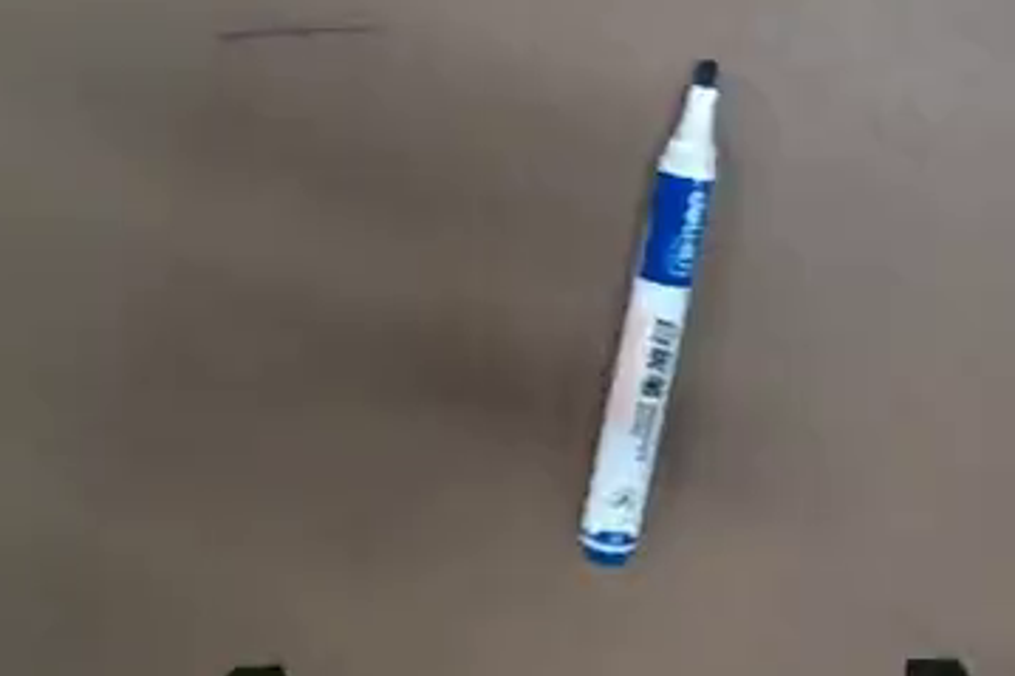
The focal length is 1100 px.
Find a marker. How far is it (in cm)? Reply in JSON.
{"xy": [654, 315], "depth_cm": 28.4}
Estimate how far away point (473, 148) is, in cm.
28.8
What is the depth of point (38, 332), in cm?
29.9
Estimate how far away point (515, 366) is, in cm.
29.9
